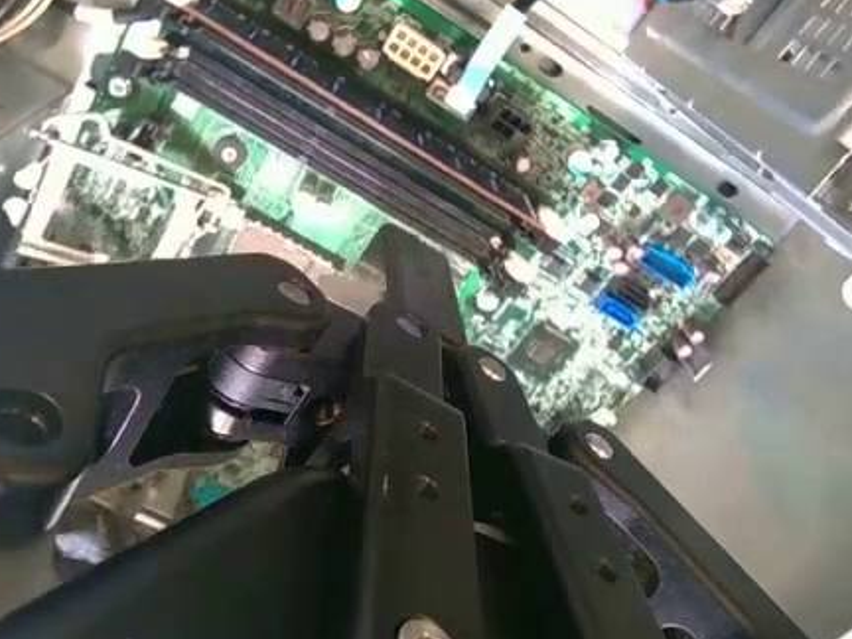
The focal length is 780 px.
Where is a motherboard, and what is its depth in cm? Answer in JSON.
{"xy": [275, 121], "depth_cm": 26.9}
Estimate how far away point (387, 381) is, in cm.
10.1
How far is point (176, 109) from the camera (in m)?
0.273
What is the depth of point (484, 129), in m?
0.274
